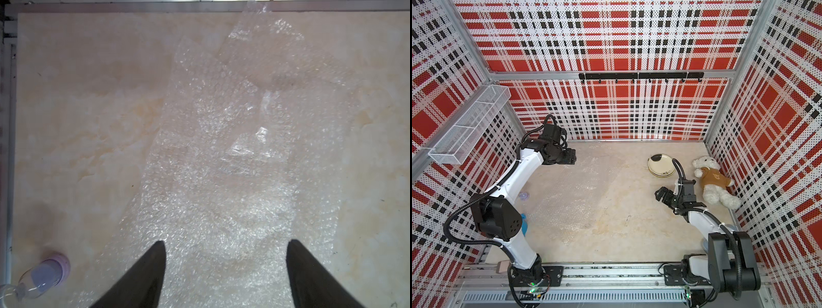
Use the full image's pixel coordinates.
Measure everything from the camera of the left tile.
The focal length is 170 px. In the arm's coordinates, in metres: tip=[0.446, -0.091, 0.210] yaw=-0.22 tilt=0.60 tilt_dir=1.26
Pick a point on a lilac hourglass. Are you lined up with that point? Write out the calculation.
Lilac hourglass: at (43, 278)
Going straight down, the gripper lands at: (218, 200)
Offset right in the image ≈ -0.248 m
Offset up in the image ≈ -0.095 m
Image right, in the arm's axes = (cos(yaw), sin(yaw)) = (cos(-0.22), sin(-0.22)) = (0.976, -0.218)
Image up, in the arm's axes = (-sin(yaw), cos(yaw)) = (0.218, 0.976)
Move = offset right × image right + offset up × image up = -0.248 × (0.976, -0.218) + (-0.095) × (0.218, 0.976) = (-0.263, -0.039) m
Goal = tip + move = (0.446, -0.091) + (-0.263, -0.039) = (0.183, -0.130) m
Distance to move = √((-0.263)² + (-0.039)²) = 0.266 m
Lined up (within 0.02 m)? 0.266 ≥ 0.02, so no
